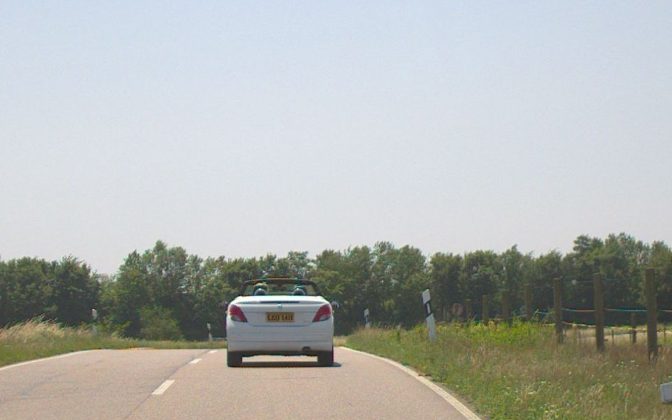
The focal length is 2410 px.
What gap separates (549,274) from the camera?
146 feet

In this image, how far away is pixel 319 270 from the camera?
126 ft

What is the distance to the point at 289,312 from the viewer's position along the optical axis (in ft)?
119

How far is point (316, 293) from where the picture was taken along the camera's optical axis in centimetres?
3657

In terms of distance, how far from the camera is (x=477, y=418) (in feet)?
71.1

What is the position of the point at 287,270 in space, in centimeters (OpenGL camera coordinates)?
(-77, -96, -3835)

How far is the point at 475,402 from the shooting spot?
24317 millimetres

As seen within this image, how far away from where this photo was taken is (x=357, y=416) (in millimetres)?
22217

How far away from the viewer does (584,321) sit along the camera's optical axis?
129 ft

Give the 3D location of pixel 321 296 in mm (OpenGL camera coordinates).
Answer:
(-220, -1305, -36564)

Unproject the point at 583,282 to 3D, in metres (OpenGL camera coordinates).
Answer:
(4.06, -1.18, -39.42)

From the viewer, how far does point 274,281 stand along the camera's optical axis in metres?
37.2
